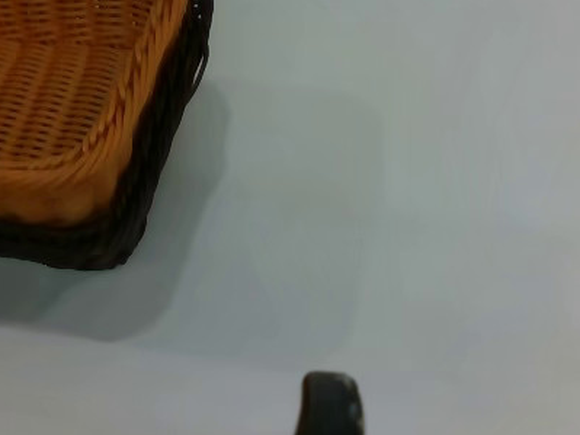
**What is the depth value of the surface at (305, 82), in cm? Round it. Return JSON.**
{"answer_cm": 61}

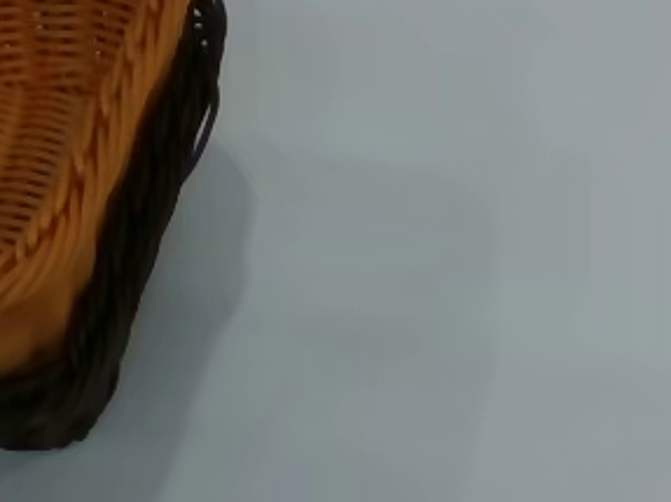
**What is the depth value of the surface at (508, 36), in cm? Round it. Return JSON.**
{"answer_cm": 65}

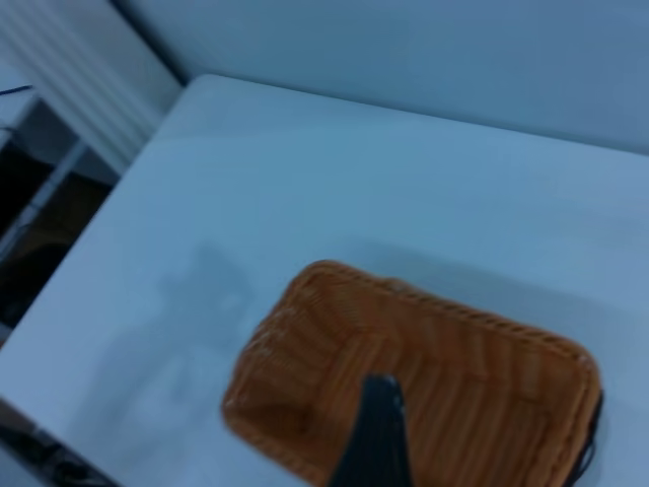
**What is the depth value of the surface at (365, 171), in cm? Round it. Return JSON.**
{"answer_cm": 85}

